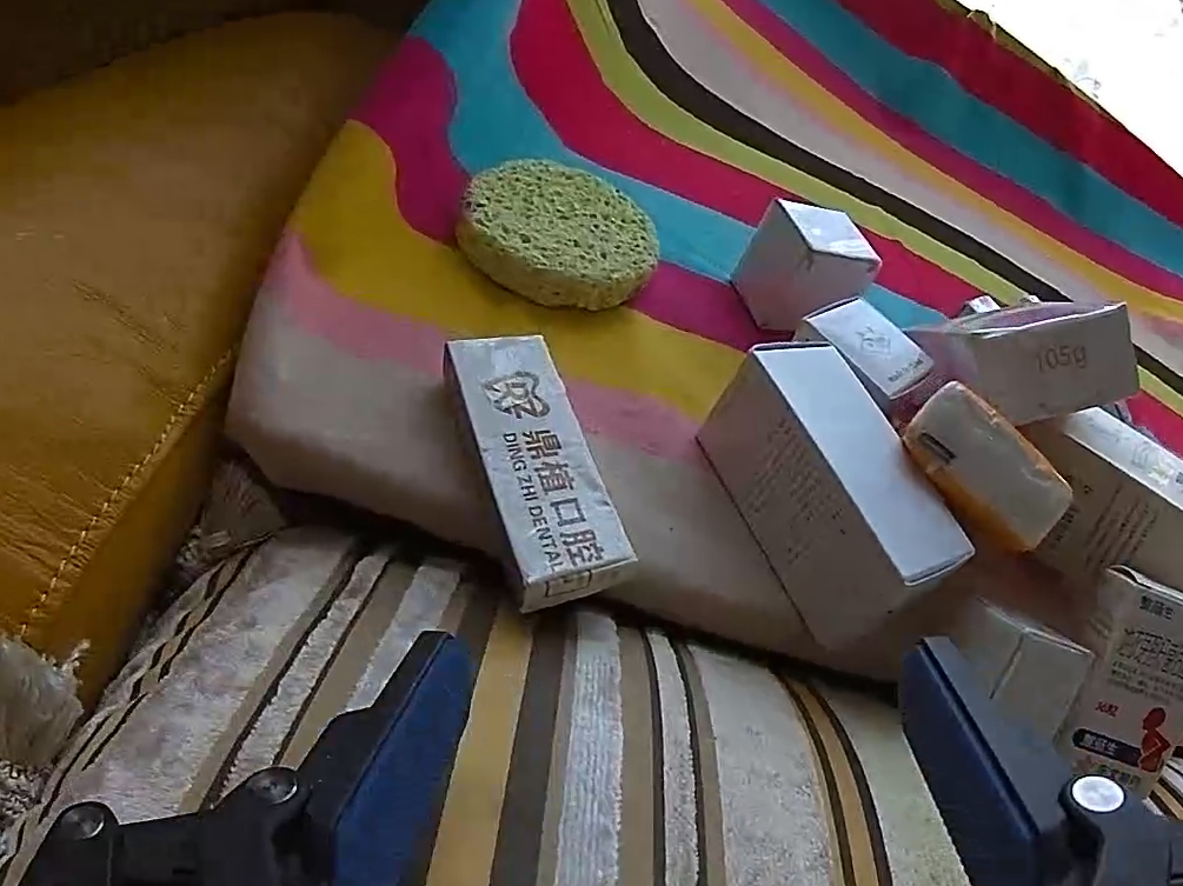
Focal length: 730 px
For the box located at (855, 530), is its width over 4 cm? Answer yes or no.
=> Yes
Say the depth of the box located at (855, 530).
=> 18.6 cm
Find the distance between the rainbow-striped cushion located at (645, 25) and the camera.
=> 40.2 cm
